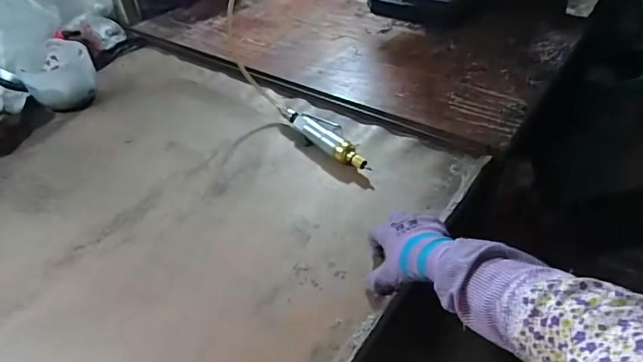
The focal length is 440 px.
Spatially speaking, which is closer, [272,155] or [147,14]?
[272,155]

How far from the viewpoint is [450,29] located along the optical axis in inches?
43.75

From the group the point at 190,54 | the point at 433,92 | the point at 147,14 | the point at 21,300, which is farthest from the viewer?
the point at 147,14

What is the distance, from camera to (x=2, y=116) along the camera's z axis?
36.77 inches

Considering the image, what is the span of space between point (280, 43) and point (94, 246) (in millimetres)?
708

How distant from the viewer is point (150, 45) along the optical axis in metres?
1.21

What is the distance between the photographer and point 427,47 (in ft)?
3.49

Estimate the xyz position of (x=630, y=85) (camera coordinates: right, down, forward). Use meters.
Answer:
(0.870, -0.267, 1.228)

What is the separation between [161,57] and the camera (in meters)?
1.16

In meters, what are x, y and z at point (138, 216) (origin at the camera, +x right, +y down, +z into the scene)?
(-0.309, 0.059, 0.737)

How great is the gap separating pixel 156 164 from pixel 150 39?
1.871 ft

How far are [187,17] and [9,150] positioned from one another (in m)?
0.63

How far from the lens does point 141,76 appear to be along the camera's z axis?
3.719 ft

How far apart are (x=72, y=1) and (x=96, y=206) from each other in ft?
2.79

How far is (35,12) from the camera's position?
103.4cm

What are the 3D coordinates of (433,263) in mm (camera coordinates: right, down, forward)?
(120, 88, 465)

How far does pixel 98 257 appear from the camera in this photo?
67.4cm

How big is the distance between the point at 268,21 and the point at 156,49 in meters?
0.32

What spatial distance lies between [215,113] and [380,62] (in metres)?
0.41

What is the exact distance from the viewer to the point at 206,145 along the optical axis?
89.1 cm

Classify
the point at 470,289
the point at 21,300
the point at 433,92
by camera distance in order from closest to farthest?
1. the point at 470,289
2. the point at 21,300
3. the point at 433,92

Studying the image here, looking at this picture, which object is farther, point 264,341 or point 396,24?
point 396,24

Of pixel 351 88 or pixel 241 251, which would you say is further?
pixel 351 88
